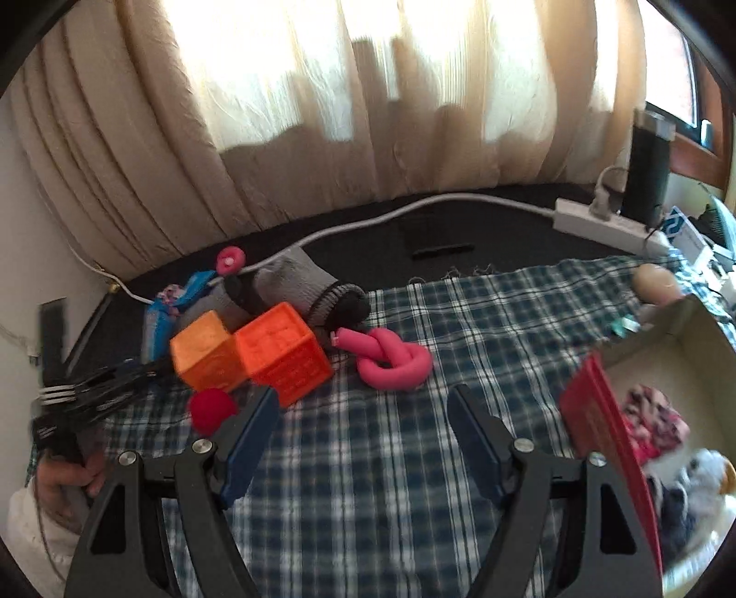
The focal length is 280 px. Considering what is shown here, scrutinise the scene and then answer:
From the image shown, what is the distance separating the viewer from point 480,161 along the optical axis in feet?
1.14

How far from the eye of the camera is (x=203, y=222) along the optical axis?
43.3 centimetres

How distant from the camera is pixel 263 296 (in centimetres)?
24.1

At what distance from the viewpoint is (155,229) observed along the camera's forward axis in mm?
425

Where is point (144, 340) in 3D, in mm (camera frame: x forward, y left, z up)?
(229, 226, -27)

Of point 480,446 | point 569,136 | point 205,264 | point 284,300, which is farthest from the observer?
point 205,264

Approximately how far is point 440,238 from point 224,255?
295 mm

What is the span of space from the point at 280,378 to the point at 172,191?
0.41m

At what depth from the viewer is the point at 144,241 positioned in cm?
44.1

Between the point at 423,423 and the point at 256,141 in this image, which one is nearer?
the point at 423,423

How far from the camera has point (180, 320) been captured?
24.0 centimetres

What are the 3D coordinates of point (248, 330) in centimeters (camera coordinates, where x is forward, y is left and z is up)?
(21.1, 9.0, -1.3)

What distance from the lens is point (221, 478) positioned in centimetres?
6.1

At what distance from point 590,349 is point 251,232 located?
1.686 ft

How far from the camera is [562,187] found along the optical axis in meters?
0.36

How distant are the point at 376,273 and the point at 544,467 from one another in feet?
0.87

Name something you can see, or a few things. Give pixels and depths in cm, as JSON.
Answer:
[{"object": "pink knotted foam tube", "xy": [391, 364], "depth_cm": 20.0}, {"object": "red-edged cardboard box", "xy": [594, 414], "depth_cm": 11.5}]

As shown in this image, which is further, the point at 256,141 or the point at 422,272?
the point at 256,141
